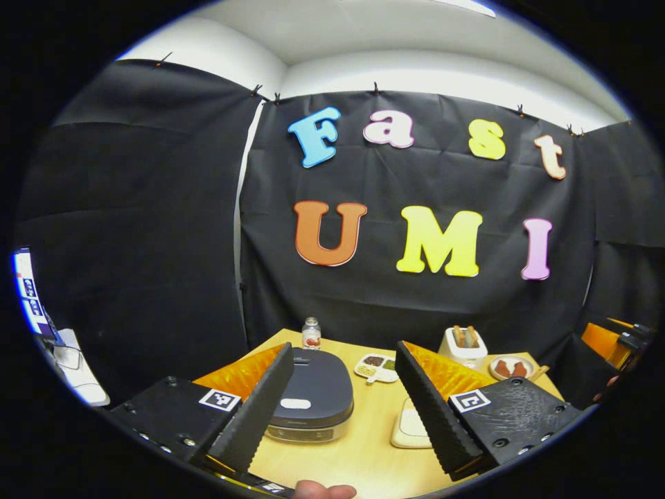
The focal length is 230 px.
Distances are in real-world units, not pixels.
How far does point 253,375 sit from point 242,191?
103.9cm

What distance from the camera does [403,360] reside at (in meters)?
0.119

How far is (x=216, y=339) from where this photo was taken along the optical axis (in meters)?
0.877

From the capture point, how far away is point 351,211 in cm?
88.7

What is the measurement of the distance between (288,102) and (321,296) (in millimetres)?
1146

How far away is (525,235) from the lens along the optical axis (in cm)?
61.4

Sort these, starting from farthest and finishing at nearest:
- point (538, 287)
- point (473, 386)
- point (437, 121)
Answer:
point (437, 121) > point (538, 287) > point (473, 386)

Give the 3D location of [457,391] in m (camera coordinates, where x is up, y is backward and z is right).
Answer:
(-0.074, -0.068, 0.055)

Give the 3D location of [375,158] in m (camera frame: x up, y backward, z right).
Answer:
(0.434, -0.840, 0.173)

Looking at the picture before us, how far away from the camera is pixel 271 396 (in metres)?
0.091

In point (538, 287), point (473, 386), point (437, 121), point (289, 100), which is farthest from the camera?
point (289, 100)

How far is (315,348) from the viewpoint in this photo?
0.632 meters

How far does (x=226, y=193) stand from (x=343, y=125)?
63.4cm

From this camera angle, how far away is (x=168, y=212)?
659 mm

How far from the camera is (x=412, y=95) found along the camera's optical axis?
2.435ft

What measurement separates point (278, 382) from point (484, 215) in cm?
88.2

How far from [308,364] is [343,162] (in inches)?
33.69

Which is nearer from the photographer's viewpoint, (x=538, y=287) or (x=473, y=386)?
(x=473, y=386)

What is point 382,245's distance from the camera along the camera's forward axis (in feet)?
2.786

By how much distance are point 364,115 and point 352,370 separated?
1158mm

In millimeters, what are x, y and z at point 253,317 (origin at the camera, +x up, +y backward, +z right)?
(-393, -1040, -411)

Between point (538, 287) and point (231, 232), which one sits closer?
point (538, 287)
